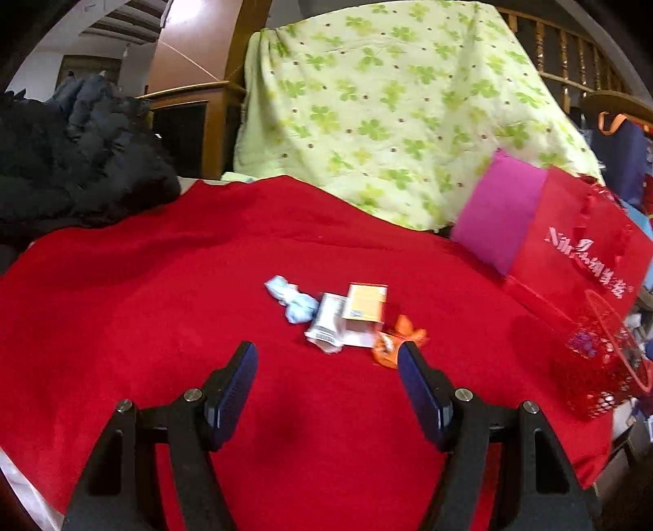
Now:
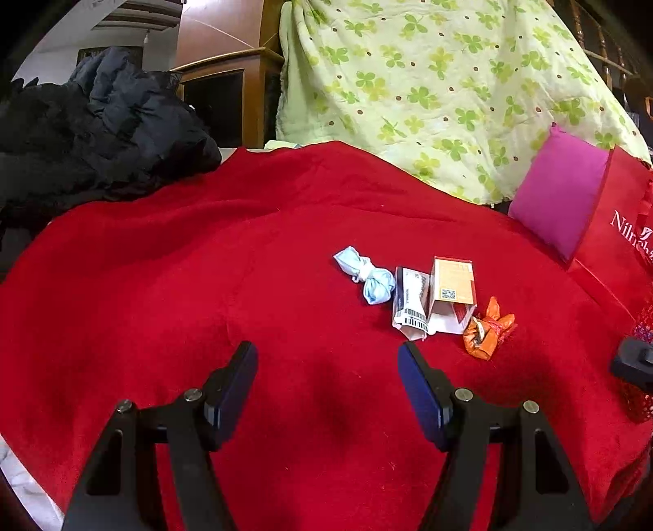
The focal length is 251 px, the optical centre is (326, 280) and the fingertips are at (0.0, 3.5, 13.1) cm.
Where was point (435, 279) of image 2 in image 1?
[347, 301]
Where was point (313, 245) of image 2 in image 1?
[251, 273]
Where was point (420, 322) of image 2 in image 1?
[329, 337]
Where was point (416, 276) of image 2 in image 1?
[335, 299]
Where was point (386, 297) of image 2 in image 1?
[307, 317]
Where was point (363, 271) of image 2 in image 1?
[288, 296]
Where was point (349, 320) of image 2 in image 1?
[276, 336]
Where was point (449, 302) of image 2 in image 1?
[360, 321]
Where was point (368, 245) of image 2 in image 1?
[299, 273]
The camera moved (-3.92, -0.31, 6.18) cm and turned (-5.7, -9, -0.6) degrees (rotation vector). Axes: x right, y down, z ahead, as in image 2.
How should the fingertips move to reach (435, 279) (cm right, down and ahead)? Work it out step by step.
In image 1: (347, 301)
Lens distortion: too large to triangulate
Depth by eye ≈ 25.0 cm
Right of the camera ≈ 11.6 cm
Down from the camera ≈ -0.1 cm
From the fingertips = (right, down, depth) - fingertips = (11.6, -0.1, 25.0) - (0.0, 3.5, 13.1) = (11.6, -3.6, 11.9) cm
If I closed now, would that point be between the fingertips? no
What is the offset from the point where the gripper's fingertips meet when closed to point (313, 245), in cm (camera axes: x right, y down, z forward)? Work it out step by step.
In image 1: (251, 273)
Lens distortion: too large to triangulate
Depth by eye ≈ 35.6 cm
Right of the camera = (x - centre x) * depth / focal length = (313 - 326) * 35.6 / 251 = -1.8 cm
Down from the camera = (y - centre y) * depth / focal length = (245 - 280) * 35.6 / 251 = -5.0 cm
From the fingertips = (right, down, depth) - fingertips = (-1.8, -5.0, 35.6) - (0.0, 3.5, 13.1) = (-1.8, -8.5, 22.5) cm
If I closed now, would that point be between the fingertips? no
